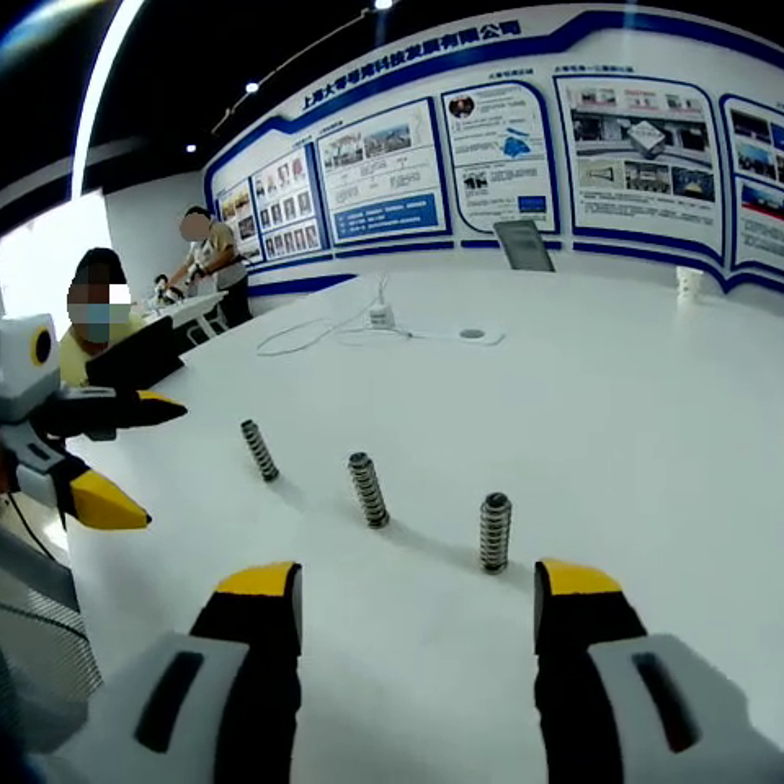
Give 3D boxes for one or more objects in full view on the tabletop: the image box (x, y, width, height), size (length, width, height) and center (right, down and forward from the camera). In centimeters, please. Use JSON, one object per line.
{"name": "metal spring", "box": [480, 492, 31, 81], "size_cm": [1.5, 0.9, 5.7], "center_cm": [5.4, 7.8, 16.5]}
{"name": "metal spring", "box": [348, 452, 42, 76], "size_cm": [1.4, 0.7, 5.7], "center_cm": [-1.4, 6.6, 21.2]}

